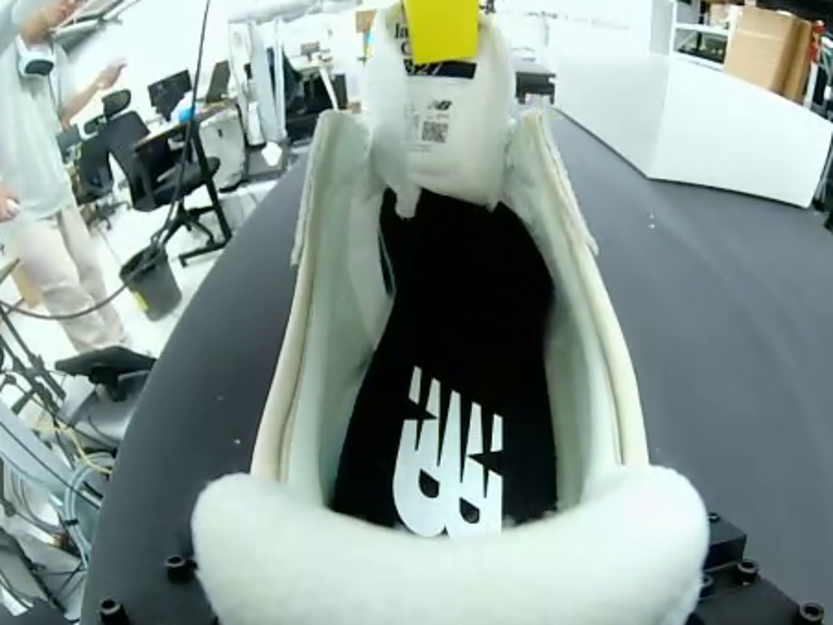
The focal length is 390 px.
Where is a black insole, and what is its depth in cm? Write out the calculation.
Position in the image: (459, 351)
Endpoints: (374, 355), (546, 384)
Apparent size = √((546 − 374)² + (384 − 355)²) = 174 px
Physical size ≈ 5.7 cm
Depth = focal length × physical size ÷ apparent size = 390 × 5.7 ÷ 174 = 12.8 cm
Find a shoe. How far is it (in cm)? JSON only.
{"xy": [439, 384], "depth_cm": 12.1}
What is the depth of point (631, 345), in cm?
18.7
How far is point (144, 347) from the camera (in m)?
1.207
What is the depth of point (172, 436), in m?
0.151
